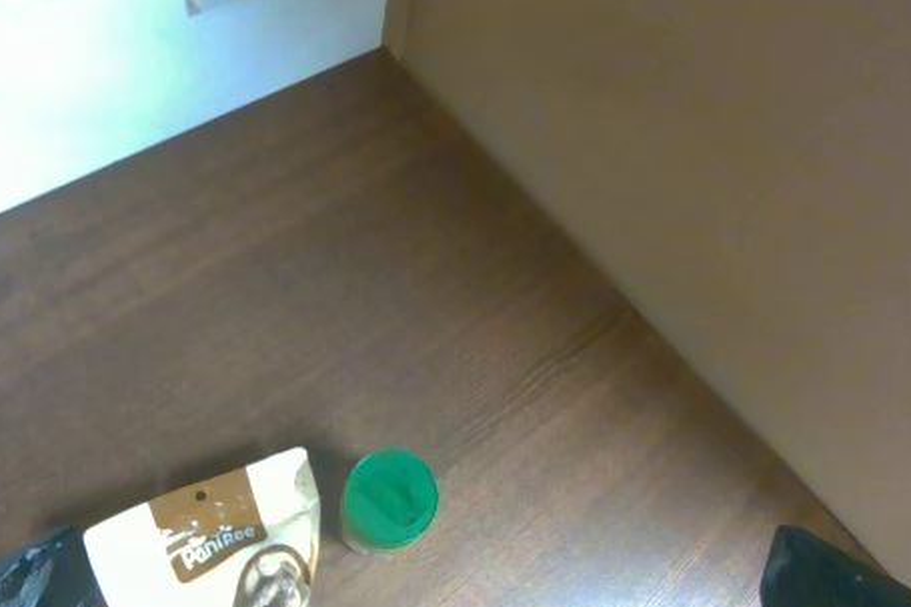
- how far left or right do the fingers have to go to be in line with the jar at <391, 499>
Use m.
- 0.031 meters left.
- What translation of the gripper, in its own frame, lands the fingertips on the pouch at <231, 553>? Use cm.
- 14.6 centimeters left / 27.1 centimeters down / 28.0 centimeters forward.
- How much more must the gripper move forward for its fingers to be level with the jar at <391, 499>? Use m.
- 0.285 meters.
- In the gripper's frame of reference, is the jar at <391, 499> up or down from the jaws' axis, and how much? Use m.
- 0.226 meters down.
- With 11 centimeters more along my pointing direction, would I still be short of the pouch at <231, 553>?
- Yep.
